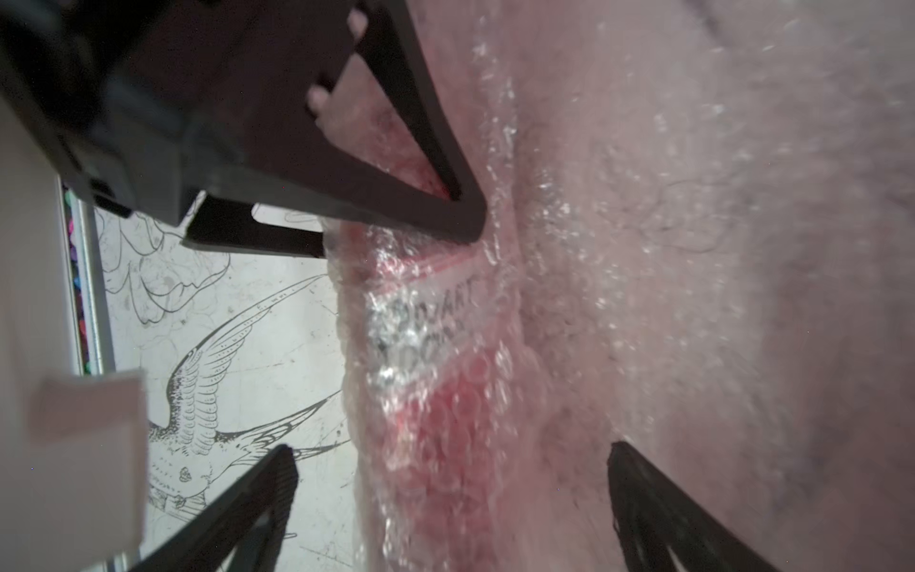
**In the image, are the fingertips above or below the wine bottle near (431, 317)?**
below

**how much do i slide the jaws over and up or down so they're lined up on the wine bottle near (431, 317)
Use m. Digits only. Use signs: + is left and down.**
[0.007, -0.031]

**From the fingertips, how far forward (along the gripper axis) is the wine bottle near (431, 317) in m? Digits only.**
0.027

